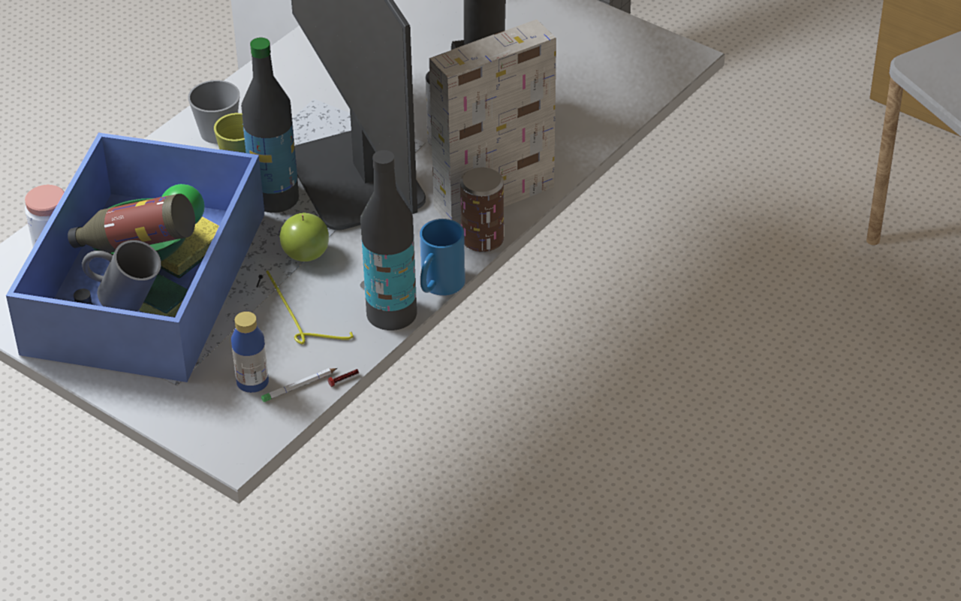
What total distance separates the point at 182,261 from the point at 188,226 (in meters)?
0.130

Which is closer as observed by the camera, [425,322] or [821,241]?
[425,322]

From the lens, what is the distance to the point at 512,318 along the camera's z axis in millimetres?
4397

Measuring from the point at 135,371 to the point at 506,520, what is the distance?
3.469ft

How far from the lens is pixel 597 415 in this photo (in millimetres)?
4198

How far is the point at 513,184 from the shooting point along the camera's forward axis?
3.400m

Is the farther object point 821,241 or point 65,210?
point 821,241

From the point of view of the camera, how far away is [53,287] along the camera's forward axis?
10.706 ft

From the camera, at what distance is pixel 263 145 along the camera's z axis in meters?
3.322

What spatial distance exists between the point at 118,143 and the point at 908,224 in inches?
75.42

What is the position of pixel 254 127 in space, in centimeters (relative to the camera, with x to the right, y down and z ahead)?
(-34.3, -26.3, 330.2)

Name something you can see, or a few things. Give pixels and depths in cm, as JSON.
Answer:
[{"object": "monitor", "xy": [374, 99], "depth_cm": 321.5}]

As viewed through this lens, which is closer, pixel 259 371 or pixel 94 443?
pixel 259 371

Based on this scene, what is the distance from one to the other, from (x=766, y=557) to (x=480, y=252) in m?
0.956

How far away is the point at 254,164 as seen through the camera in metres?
3.315

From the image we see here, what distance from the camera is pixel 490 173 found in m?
3.292

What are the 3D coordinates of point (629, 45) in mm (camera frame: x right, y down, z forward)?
(256, -438, 3729)

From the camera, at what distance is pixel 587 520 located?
4001mm
